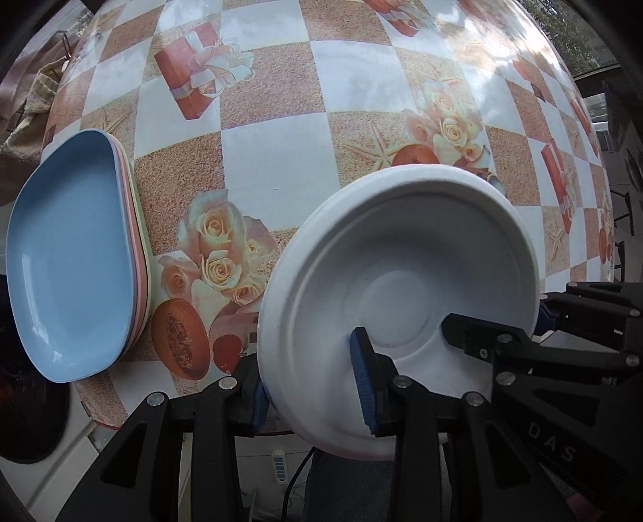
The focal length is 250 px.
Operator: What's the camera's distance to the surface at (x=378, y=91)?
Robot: The camera is 16.6cm from the surface at (x=378, y=91).
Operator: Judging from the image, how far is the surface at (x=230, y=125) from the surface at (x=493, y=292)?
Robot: Straight line: 21.8cm.
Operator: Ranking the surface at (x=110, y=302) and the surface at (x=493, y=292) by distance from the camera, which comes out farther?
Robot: The surface at (x=110, y=302).
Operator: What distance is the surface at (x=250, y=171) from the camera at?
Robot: Looks like 17.4cm.
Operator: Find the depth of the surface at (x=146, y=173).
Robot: It's 16.7cm away.
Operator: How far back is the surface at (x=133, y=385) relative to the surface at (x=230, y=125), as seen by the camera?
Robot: Approximately 2.8cm.
